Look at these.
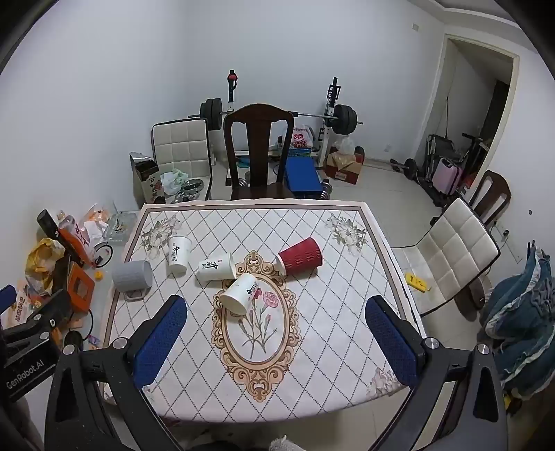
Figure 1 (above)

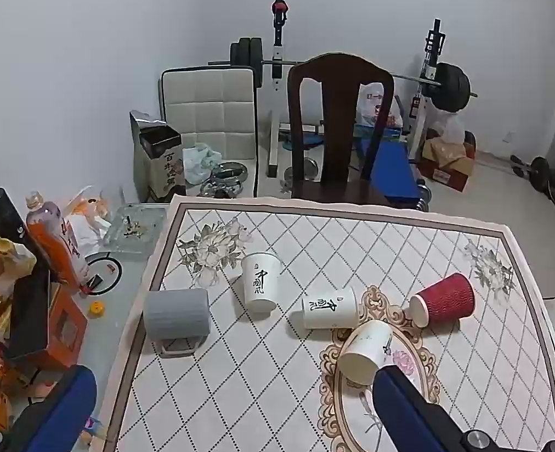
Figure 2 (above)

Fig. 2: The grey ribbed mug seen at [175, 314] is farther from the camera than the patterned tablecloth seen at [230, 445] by 8 cm.
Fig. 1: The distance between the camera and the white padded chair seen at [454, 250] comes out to 81 cm.
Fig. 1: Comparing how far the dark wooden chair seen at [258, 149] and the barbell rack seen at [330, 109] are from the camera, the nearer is the dark wooden chair.
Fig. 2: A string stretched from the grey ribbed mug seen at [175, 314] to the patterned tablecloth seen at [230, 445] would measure 21 cm.
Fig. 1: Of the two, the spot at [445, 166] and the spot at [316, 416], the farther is the spot at [445, 166].
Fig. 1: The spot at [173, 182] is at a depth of 119 cm.
